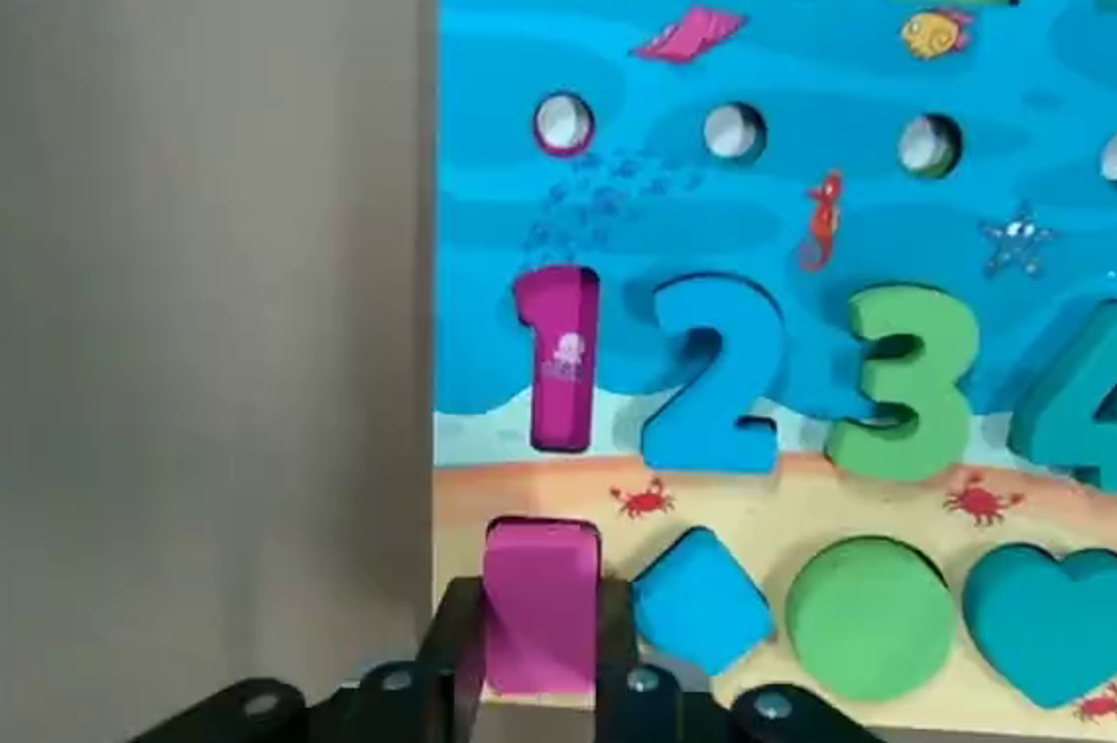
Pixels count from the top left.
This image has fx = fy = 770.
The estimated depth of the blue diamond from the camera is 16.9 cm.
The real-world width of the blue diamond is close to 2.7 cm.
